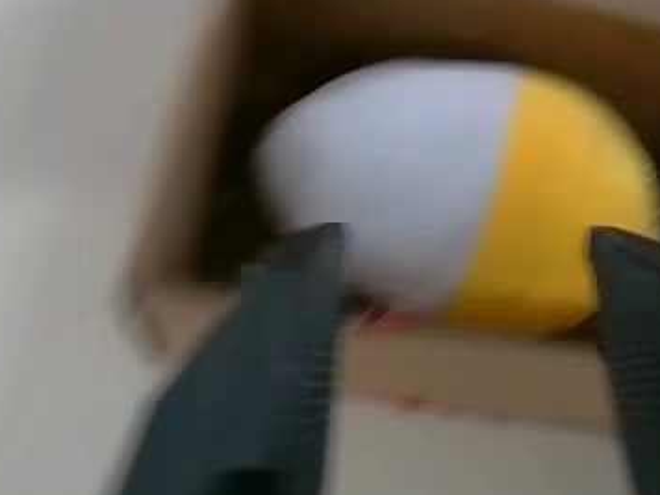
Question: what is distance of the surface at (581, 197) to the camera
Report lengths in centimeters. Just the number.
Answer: 15.3

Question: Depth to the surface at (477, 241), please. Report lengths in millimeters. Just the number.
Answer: 151

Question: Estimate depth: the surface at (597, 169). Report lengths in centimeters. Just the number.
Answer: 15.6

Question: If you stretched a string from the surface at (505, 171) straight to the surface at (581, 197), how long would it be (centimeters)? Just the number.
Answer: 1.8

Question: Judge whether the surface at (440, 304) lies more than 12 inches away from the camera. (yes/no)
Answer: no

